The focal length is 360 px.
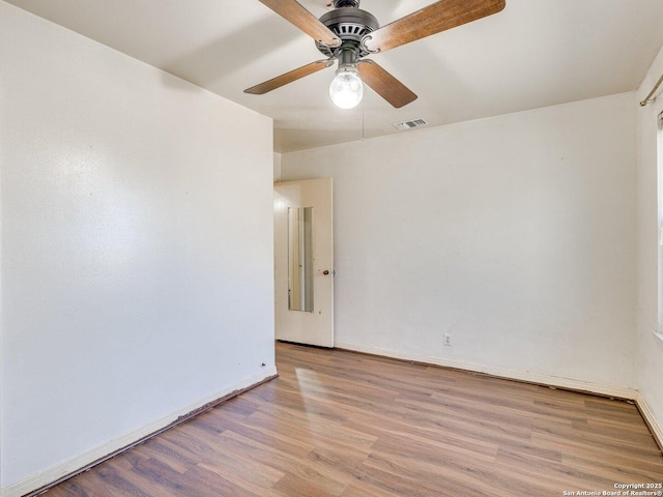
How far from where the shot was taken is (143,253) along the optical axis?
2408 mm

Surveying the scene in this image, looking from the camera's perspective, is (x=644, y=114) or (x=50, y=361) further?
(x=644, y=114)

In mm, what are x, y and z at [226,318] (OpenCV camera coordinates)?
(-888, 590, 3008)

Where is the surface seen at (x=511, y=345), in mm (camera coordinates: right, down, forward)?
(1672, 901, 3314)

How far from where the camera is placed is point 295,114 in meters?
3.31

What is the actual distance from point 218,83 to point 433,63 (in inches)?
61.5

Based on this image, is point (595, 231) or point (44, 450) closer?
point (44, 450)

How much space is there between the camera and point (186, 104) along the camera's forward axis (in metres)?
2.67

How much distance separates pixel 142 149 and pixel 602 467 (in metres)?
3.42

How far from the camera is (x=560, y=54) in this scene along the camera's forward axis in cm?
225

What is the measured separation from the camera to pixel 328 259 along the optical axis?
169 inches

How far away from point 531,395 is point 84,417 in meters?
3.26

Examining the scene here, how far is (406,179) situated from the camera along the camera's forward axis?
3873 mm

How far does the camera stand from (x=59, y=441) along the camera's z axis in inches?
78.0

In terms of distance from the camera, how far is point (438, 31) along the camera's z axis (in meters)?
1.42

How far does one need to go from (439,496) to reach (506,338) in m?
1.93

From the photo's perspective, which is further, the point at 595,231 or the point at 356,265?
the point at 356,265

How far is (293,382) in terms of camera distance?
329 cm

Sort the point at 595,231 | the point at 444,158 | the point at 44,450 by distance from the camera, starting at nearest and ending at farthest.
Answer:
the point at 44,450 < the point at 595,231 < the point at 444,158

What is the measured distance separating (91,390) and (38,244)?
904mm

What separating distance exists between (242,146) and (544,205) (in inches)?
107

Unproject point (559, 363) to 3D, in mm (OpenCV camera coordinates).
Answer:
(1997, 1010, 3115)

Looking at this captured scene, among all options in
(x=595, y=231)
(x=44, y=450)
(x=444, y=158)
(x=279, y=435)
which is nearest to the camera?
(x=44, y=450)
